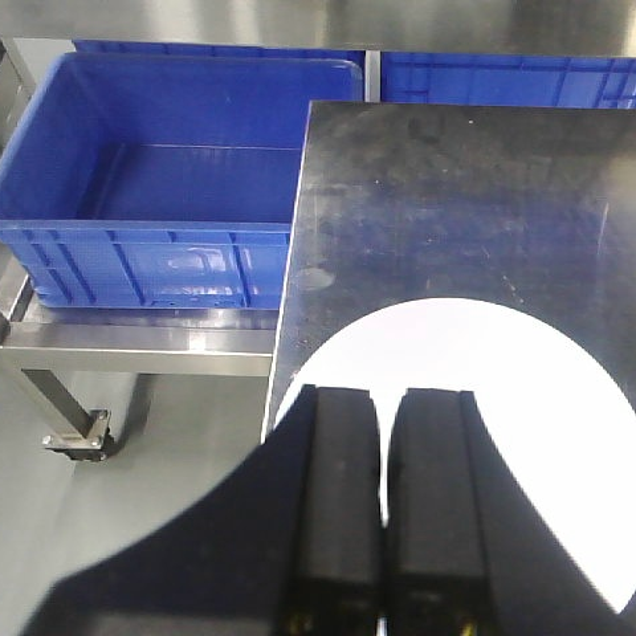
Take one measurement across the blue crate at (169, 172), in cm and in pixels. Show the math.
True span ~ 36.3 cm
Opposite edges: (166, 306), (173, 57)
Apparent span = sqrt((173 - 166)**2 + (306 - 57)**2) = 249 px
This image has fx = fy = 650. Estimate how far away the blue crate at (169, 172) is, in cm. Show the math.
Depth = focal length * true span / apparent span = 650 * 36.3 / 249 = 94.8 cm
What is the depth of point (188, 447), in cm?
120.2
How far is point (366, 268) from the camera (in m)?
0.416
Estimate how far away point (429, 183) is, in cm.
45.9
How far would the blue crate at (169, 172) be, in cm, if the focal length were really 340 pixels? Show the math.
Depth = focal length * true span / apparent span = 340 * 36.3 / 249 = 49.6 cm
